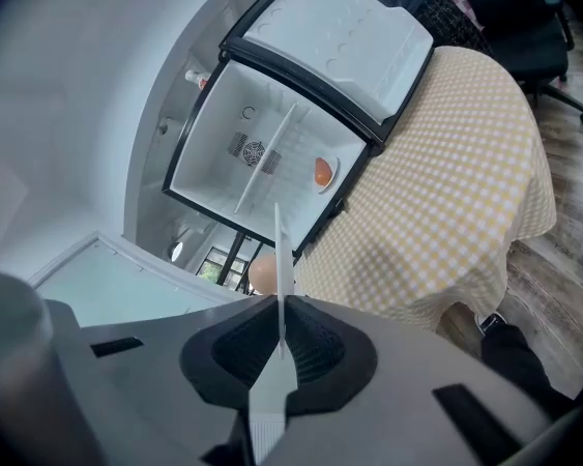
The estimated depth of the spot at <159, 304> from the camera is 101 centimetres.
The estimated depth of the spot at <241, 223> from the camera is 43 centimetres.
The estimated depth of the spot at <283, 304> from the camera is 11 centimetres.
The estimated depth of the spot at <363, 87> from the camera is 24 centimetres.
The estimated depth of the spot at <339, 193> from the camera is 42 centimetres.
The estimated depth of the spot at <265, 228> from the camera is 48 centimetres.
